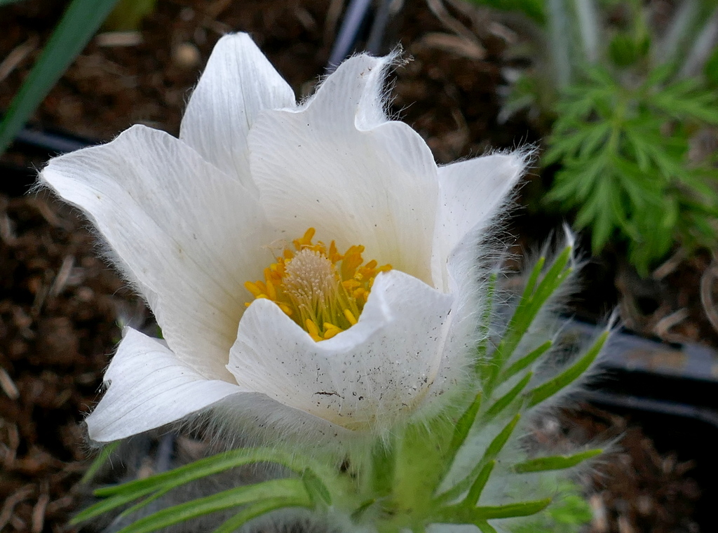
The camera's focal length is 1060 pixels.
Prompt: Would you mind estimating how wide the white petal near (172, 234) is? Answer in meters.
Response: ~0.019 meters.

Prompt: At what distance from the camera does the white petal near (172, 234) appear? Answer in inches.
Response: ~5.6 inches.

